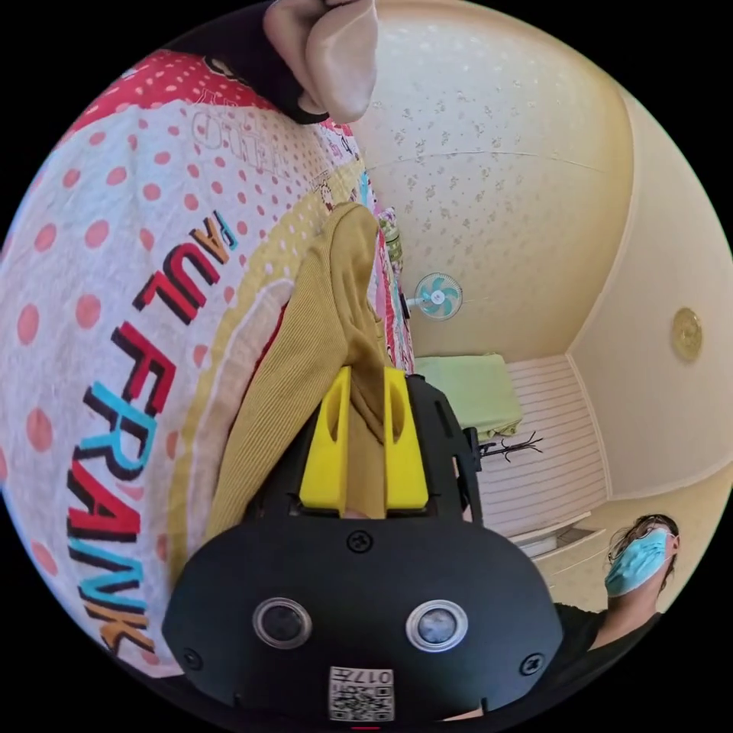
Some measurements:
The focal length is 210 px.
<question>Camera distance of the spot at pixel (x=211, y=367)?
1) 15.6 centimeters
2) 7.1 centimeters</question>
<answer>2</answer>
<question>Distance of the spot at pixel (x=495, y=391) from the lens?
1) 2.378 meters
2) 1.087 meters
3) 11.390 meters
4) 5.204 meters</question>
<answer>1</answer>
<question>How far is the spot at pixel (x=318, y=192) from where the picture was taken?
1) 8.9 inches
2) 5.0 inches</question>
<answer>1</answer>
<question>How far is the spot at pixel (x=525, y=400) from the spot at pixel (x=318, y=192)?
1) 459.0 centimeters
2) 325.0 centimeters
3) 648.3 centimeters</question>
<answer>2</answer>
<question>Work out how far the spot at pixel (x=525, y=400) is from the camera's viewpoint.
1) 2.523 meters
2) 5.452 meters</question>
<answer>1</answer>
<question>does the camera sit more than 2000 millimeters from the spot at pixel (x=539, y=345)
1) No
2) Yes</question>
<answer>2</answer>
